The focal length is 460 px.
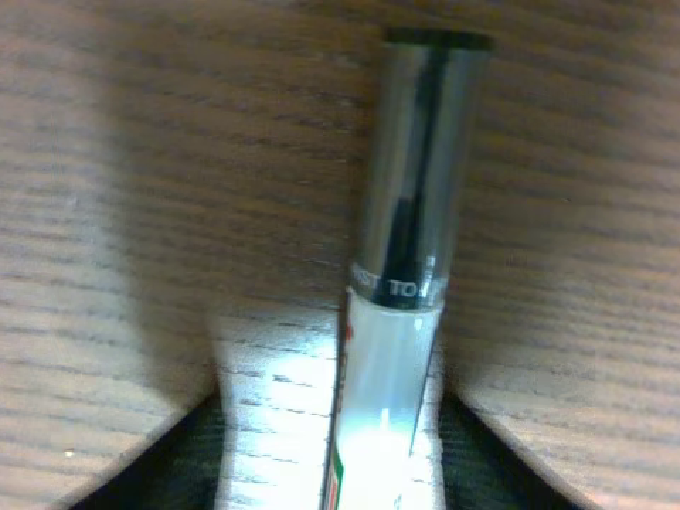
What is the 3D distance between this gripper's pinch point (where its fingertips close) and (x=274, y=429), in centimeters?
1.1

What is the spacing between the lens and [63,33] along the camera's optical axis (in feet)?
0.218

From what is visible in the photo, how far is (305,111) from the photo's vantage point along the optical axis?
72 millimetres

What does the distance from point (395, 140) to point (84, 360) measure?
0.073m

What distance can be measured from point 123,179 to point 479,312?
0.067 meters

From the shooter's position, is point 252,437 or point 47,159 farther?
point 252,437

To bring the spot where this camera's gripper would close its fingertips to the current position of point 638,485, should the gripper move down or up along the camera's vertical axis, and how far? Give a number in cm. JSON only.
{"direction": "down", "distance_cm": 2.0}

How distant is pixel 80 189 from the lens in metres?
0.076

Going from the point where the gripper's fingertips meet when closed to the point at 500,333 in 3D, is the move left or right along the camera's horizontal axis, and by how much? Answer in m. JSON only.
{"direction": "right", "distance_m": 0.035}

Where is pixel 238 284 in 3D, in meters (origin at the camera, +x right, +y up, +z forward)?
(-0.018, -0.005, 0.083)

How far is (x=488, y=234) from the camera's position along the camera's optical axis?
0.081 m

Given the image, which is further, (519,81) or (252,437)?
(252,437)

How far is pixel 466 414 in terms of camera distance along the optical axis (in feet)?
0.278

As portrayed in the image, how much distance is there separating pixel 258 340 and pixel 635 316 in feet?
0.238

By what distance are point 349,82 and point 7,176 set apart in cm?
5.8

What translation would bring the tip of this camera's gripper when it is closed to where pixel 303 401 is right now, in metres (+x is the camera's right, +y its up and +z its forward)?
(-0.004, 0.004, -0.001)

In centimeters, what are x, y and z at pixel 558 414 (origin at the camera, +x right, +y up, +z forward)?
(4.6, -3.4, 9.8)

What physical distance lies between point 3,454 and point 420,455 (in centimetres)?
9.2

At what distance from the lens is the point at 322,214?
0.258 ft

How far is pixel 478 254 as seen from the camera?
0.083 meters

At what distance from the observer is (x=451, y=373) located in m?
0.093

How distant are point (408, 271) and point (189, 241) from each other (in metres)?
0.039

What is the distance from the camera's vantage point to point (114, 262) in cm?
8.1

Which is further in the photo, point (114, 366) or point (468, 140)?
point (114, 366)

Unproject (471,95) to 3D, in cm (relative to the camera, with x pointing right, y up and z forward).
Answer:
(1.8, 2.2, 6.5)
